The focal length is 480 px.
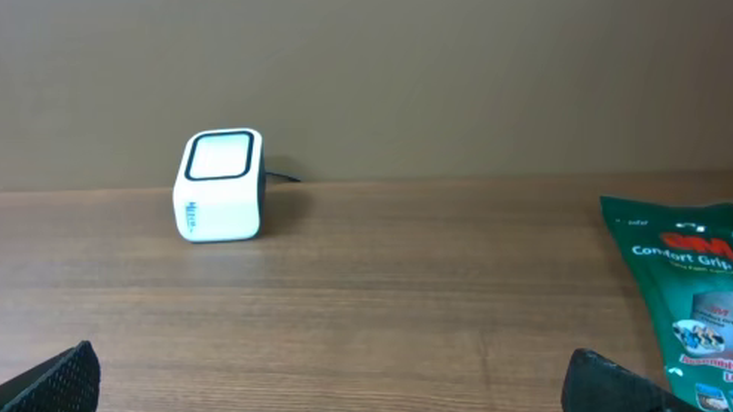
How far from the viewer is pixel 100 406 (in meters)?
0.32

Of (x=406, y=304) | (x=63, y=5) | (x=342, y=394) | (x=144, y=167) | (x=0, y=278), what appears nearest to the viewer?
(x=342, y=394)

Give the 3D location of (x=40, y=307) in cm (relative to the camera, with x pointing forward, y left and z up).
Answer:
(41.9, 29.7, -9.2)

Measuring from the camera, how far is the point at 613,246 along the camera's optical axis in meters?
0.48

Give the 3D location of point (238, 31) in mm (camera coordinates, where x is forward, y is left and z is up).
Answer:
(553, 151, 205)

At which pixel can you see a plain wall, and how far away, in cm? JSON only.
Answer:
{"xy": [457, 49], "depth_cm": 55.8}

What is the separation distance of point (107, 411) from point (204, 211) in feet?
0.73

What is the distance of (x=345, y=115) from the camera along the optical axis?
1.964 feet

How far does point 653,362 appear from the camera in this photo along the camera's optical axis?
1.132 ft

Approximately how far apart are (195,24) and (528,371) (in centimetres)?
49.8

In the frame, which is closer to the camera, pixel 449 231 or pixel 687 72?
pixel 449 231

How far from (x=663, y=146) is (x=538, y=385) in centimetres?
41.8

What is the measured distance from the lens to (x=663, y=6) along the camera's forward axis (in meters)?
0.53

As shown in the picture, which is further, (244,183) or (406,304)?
(244,183)

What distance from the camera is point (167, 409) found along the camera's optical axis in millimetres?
316

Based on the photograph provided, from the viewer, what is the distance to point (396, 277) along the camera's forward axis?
44.5 centimetres

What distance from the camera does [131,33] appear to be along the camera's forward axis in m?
0.56

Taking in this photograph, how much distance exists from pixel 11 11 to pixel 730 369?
77.7 centimetres
